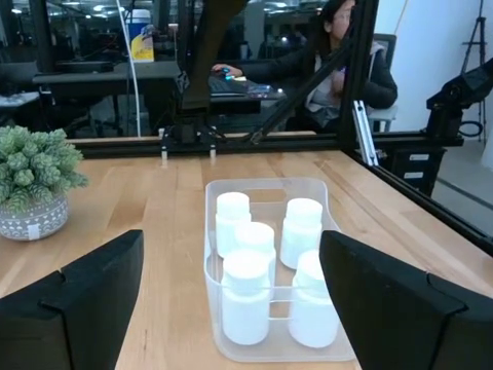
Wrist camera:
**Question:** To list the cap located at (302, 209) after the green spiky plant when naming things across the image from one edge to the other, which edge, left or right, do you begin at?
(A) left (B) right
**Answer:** A

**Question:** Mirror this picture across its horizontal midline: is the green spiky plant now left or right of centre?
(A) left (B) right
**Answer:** A

